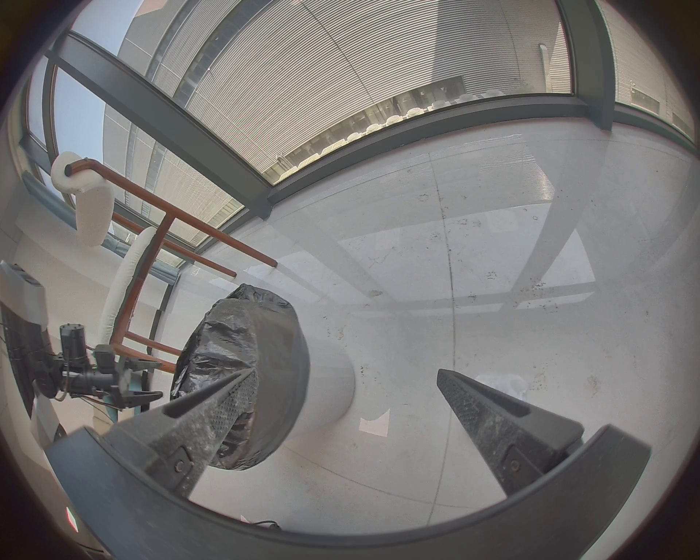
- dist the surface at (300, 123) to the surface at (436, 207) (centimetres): 60.3
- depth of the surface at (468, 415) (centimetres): 6.1
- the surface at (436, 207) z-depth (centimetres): 39.6
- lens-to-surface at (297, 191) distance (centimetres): 81.3
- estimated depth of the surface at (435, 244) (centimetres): 36.7
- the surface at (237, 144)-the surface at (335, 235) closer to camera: surface at (335, 235)
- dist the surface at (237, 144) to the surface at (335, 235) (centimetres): 66.0
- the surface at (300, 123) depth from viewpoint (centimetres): 57.4
